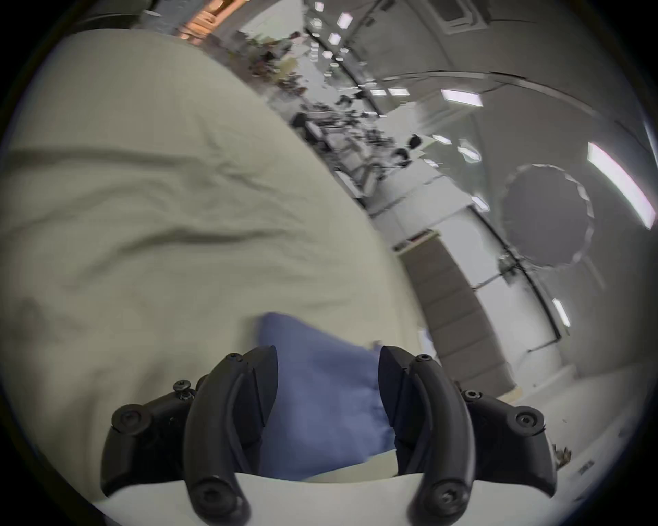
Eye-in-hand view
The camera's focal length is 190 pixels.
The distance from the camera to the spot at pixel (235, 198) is 22 cm.
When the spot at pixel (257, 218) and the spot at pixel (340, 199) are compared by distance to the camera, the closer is the spot at pixel (257, 218).
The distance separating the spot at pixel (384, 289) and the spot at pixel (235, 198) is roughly 51 cm.
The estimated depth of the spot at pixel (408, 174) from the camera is 364 cm.
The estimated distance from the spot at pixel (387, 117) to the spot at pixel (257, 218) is 646 cm.
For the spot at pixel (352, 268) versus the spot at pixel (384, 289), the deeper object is the spot at pixel (384, 289).
